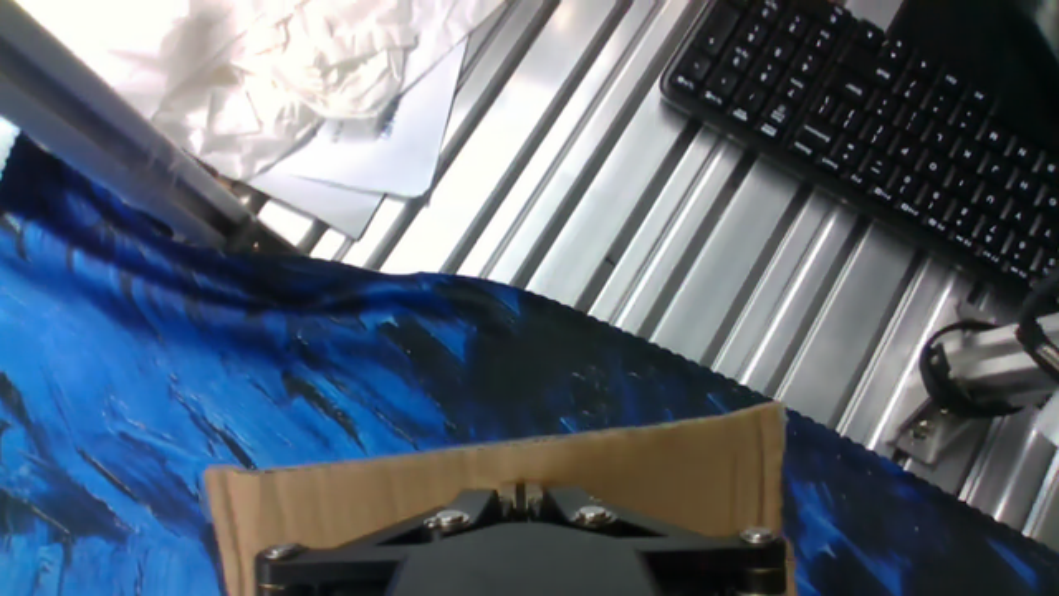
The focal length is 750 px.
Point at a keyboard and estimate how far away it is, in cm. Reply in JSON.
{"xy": [788, 73], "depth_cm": 45.1}
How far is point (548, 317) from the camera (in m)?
0.429
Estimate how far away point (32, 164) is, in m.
0.426
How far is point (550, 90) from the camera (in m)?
0.466
